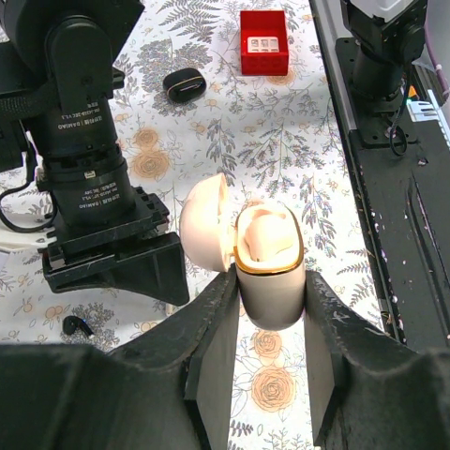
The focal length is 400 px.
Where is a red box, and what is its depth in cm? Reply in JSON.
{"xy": [262, 22], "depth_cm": 57.9}
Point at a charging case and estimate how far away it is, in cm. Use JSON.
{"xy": [262, 241], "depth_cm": 12.5}
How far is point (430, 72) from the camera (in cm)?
56.2
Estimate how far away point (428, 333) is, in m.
0.393
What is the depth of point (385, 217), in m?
0.454
